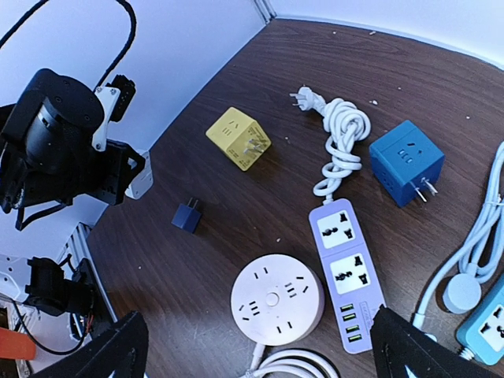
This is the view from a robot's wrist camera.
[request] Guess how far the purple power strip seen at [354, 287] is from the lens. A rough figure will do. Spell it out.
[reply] nine inches
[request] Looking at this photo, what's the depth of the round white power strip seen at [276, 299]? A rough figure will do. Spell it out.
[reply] ten inches
